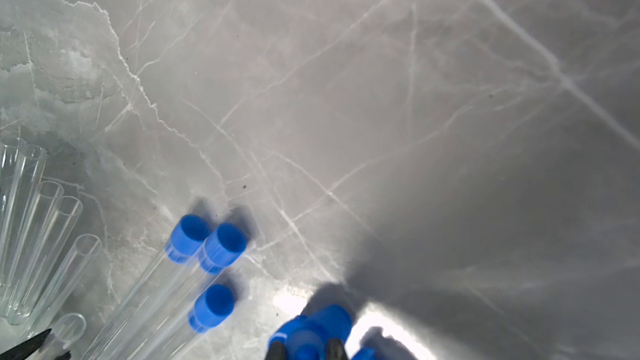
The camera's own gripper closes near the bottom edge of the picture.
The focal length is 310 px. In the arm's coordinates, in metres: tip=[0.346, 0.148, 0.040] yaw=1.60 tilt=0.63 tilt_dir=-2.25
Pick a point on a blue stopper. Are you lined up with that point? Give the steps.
Blue stopper: at (190, 231)
Where the gripper would land, going straight down: (324, 329)
Gap right in the picture: about -0.067 m
Gap up in the picture: about 0.027 m
Picture right, in the arm's axes = (cos(yaw), sin(yaw)) = (cos(1.60), sin(1.60)) = (-0.029, 1.000)
Picture up, in the arm's axes = (-sin(yaw), cos(yaw)) = (-1.000, -0.029)
Move = gap right * picture right + gap up * picture up = -0.067 * (-0.029, 1.000) + 0.027 * (-1.000, -0.029) = (-0.025, -0.068) m
Goal = tip + move = (0.346, 0.148) + (-0.025, -0.068) = (0.321, 0.080) m
Length of the move = sqrt((-0.025)^2 + (-0.068)^2) = 0.072 m
Lined up (within 0.02 m)? 0.072 >= 0.02, so no
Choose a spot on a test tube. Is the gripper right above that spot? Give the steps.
Test tube: at (215, 303)
Where the gripper would land, going straight down: (324, 329)
Gap right in the picture: about -0.054 m
Gap up in the picture: about -0.002 m
Picture right, in the arm's axes = (cos(yaw), sin(yaw)) = (cos(1.60), sin(1.60)) = (-0.029, 1.000)
Picture up, in the arm's axes = (-sin(yaw), cos(yaw)) = (-1.000, -0.029)
Move = gap right * picture right + gap up * picture up = -0.054 * (-0.029, 1.000) + (-0.002) * (-1.000, -0.029) = (0.004, -0.054) m
Goal = tip + move = (0.346, 0.148) + (0.004, -0.054) = (0.350, 0.094) m
Length of the move = sqrt(0.004^2 + (-0.054)^2) = 0.054 m
Lined up (within 0.02 m)? 0.054 >= 0.02, so no
